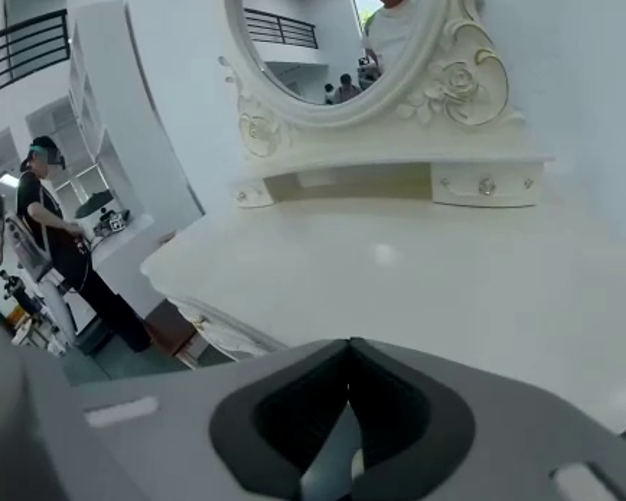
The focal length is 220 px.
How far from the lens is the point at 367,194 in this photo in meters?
0.438

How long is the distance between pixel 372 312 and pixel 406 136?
36.0 cm

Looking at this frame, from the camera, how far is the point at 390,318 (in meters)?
0.198

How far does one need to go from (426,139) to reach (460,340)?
373mm

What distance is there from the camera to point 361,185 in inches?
19.06

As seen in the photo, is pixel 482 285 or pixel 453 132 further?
pixel 453 132

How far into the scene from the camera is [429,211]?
0.317m

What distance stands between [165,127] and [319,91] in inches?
37.12

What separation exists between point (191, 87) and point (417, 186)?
33.51 inches

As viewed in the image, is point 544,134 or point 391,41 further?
point 391,41

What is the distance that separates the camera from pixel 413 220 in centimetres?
31.3

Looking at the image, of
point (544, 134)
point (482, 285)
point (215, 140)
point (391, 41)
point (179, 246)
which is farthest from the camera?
point (215, 140)

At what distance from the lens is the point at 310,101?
0.460 metres

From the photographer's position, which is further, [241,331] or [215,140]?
[215,140]

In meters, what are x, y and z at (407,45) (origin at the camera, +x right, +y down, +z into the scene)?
(0.149, -0.357, 0.263)

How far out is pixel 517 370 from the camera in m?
0.111

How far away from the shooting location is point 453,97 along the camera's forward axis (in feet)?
0.908

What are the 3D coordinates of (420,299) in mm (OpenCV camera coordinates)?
(107, 51, 201)

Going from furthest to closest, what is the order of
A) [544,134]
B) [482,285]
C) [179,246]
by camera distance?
[179,246] > [544,134] > [482,285]

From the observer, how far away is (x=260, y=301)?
11.13 inches

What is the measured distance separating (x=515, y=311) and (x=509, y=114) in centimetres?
34.4

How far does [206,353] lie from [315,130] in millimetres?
1255

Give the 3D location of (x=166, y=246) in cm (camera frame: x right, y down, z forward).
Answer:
(-43.4, -0.9, 60.4)
